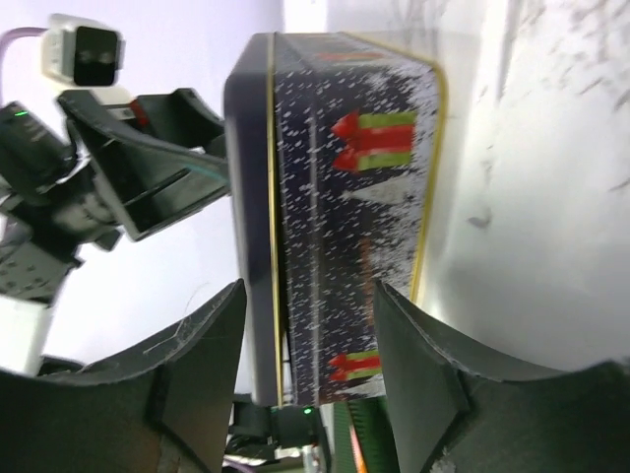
Determine whether pixel x=125, y=241 is positioned farther from the camera than pixel x=203, y=61. -> Yep.
Determine whether pixel x=370, y=113 is positioned farther from the camera than pixel x=281, y=50. -> Nope.
Determine whether pixel x=264, y=234 is positioned farther from the camera than pixel x=482, y=432. -> Yep.
Estimate the distance from the camera to pixel x=269, y=200. -> 13.0 cm.
How far is pixel x=482, y=432 away from pixel x=269, y=200? -> 9.3 cm.
